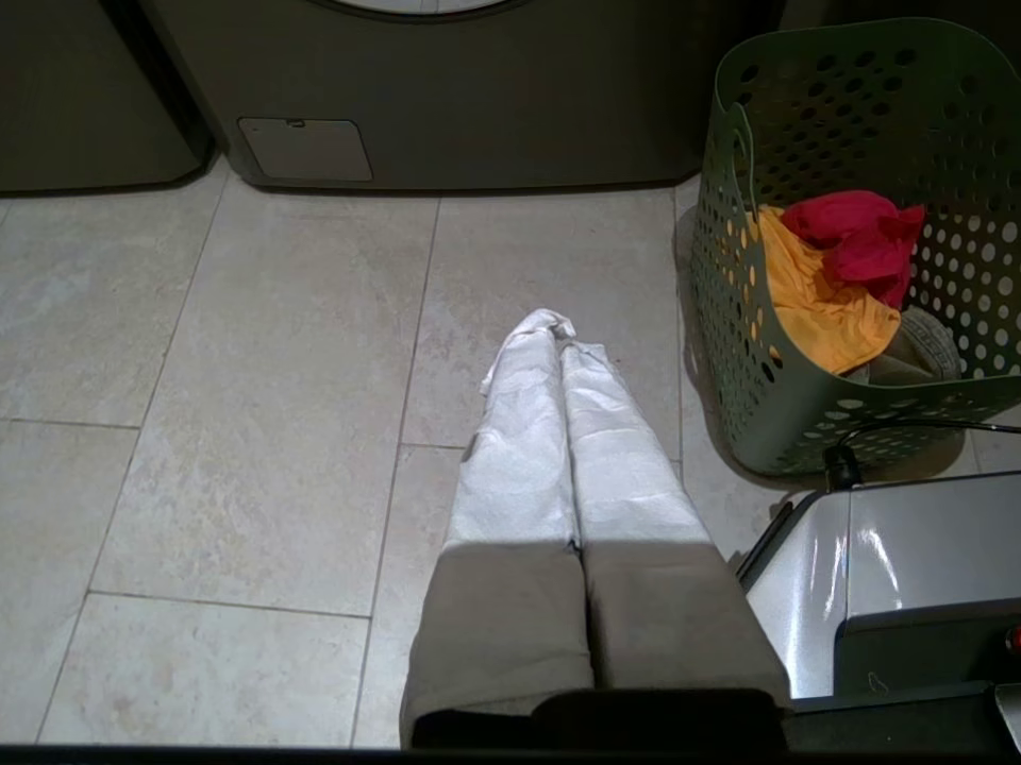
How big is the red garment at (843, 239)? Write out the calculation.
True size ≈ 13.1 cm
Edge pixels: (784, 223), (909, 257)
Apparent size = √((909 − 784)² + (257 − 223)²) = 130 px
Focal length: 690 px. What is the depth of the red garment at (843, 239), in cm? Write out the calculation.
Depth = focal length × true size / apparent size = 690 × 13.1 / 130 = 69.5 cm
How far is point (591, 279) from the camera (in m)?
0.898
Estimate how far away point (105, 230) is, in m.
0.994
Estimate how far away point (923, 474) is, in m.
0.760
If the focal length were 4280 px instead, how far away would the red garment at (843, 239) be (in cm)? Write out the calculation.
Depth = focal length × true size / apparent size = 4280 × 13.1 / 130 = 431.3 cm
